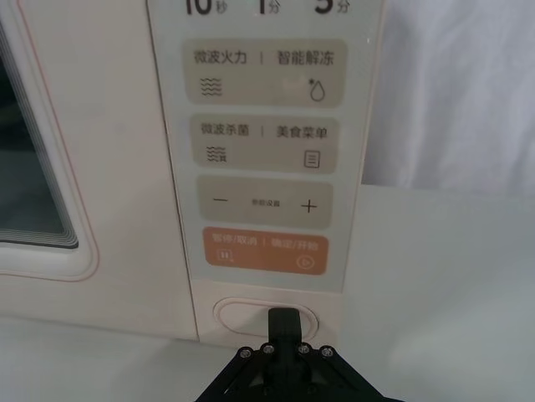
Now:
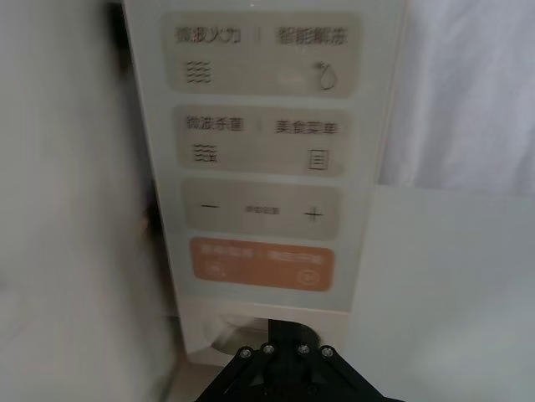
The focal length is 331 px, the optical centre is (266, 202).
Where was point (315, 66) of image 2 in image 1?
[307, 82]
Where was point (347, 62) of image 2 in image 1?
[334, 79]
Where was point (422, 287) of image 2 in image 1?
[415, 279]
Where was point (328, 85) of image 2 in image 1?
[319, 98]
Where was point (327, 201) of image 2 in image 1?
[320, 194]
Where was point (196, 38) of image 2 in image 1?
[210, 60]
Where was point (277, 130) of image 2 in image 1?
[278, 134]
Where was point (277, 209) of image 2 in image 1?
[278, 202]
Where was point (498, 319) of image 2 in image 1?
[484, 308]
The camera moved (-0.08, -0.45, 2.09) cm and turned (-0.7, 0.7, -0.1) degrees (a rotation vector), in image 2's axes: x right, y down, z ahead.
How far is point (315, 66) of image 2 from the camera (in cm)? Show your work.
Match in image 1: (307, 82)
Lens distortion: small
Without the rotation = (307, 82) rotated by (0.7, -0.7, 0.1) degrees = (303, 78)
Shift in x = 303 − 315 = -12 px
Pixels from centre = 303 − 266 = 37 px
Depth = (focal length × move right − pixels from centre × move ahead) ÷ shift = (331 × (-0.08) − 37 × 2.09) ÷ (-12) = (-26.48 − 77.33) ÷ (-12) = -103.81 ÷ (-12) = 8.7 cm
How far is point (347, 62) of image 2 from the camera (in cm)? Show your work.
Match in image 1: (334, 79)
Lens distortion: small
Without the rotation = (334, 79) rotated by (0.7, -0.7, 0.1) degrees = (330, 75)
Shift in x = 330 − 347 = -17 px
Pixels from centre = 330 − 266 = 64 px
Depth = (focal length × move right − pixels from centre × move ahead) ÷ shift = (331 × (-0.08) − 64 × 2.09) ÷ (-17) = (-26.48 − 133.76) ÷ (-17) = -160.24 ÷ (-17) = 9.4 cm
